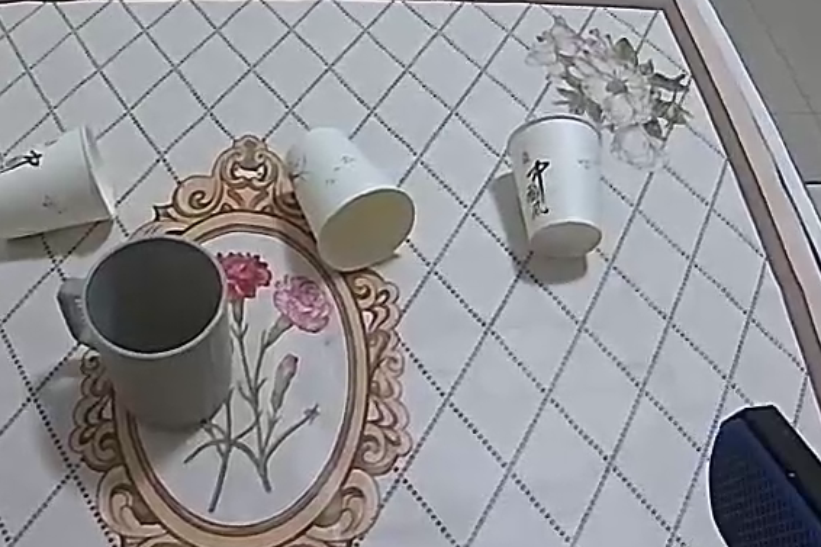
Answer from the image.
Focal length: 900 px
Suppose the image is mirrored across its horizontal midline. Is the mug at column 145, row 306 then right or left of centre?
left

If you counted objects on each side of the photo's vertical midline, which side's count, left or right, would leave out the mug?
right

